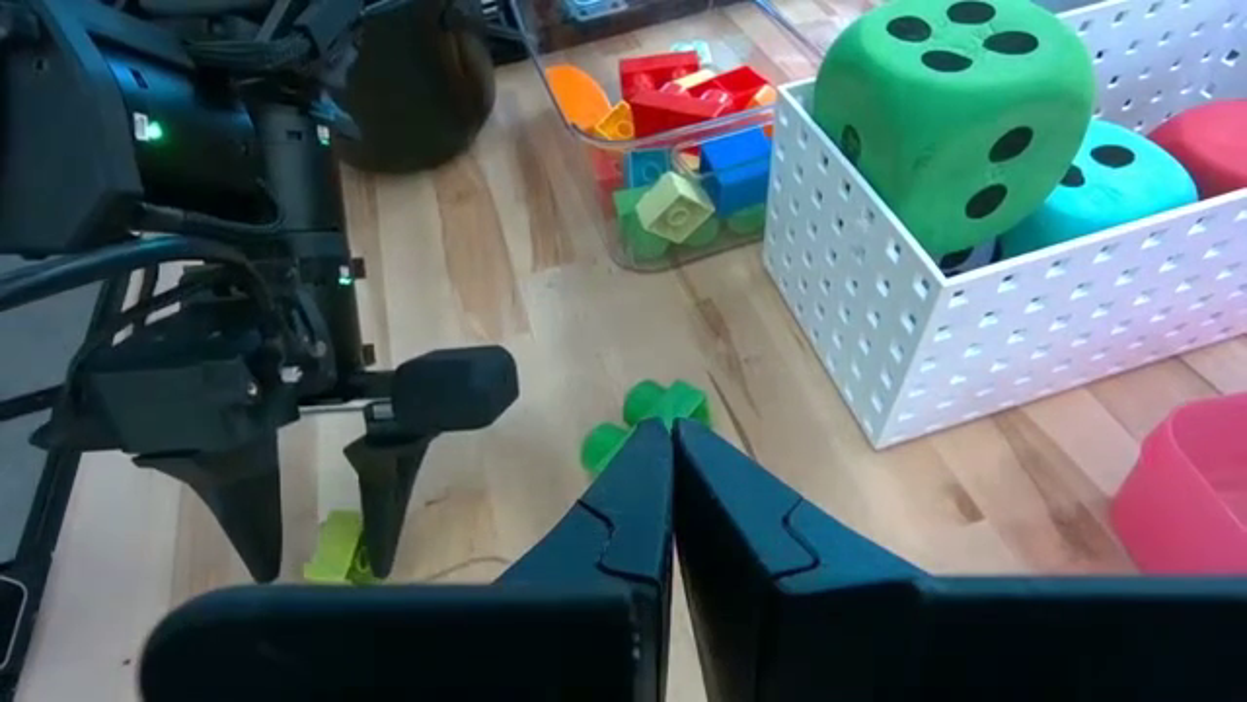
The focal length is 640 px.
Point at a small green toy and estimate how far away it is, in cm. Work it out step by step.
Location: (673, 402)
Edge pixels: (584, 444), (701, 392)
Size in the image = √((701 − 584)² + (444 − 392)²) = 128 px
Actual size ≈ 6.3 cm
Depth = focal length × actual size ÷ size in the image = 640 × 6.3 ÷ 128 = 31.5 cm
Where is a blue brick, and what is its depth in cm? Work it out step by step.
Location: (733, 155)
Edge pixels: (728, 135), (749, 206)
Size in the image = √((749 − 728)² + (206 − 135)²) = 74 px
Actual size ≈ 4.3 cm
Depth = focal length × actual size ÷ size in the image = 640 × 4.3 ÷ 74 = 37.2 cm
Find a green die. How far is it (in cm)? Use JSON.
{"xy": [955, 88], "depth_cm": 22.0}
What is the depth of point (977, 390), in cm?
29.3
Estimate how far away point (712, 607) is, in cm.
7.8
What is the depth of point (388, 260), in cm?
44.5
